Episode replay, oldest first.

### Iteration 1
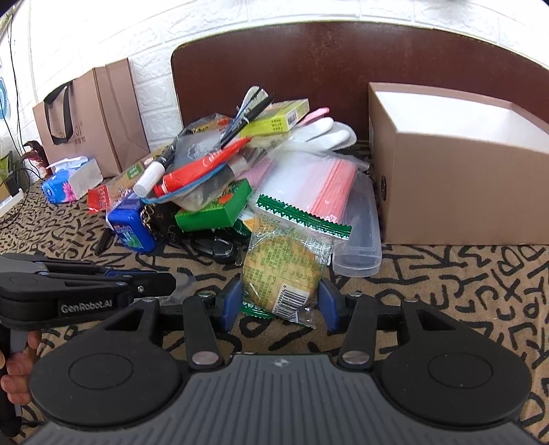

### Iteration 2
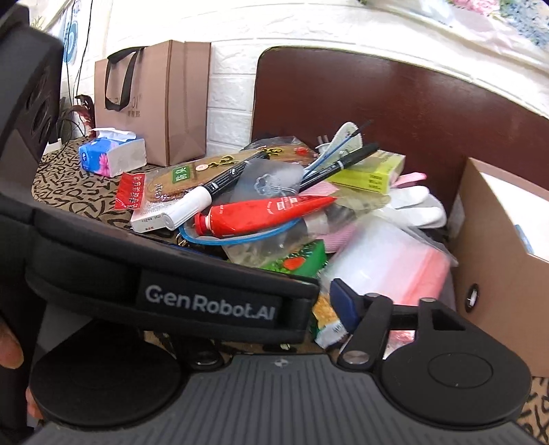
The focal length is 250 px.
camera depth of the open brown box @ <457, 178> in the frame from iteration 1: 7 inches
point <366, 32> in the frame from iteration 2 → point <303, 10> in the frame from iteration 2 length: 5 inches
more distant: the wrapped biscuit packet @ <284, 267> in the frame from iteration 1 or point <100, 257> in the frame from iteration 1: point <100, 257> in the frame from iteration 1
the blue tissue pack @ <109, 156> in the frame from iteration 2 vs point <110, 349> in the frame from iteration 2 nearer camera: point <110, 349> in the frame from iteration 2
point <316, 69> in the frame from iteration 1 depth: 15 inches
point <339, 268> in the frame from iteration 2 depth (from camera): 8 inches
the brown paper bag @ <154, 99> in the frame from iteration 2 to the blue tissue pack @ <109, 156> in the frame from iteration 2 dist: 5 inches
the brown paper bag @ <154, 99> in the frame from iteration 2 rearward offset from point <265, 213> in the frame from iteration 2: 9 inches
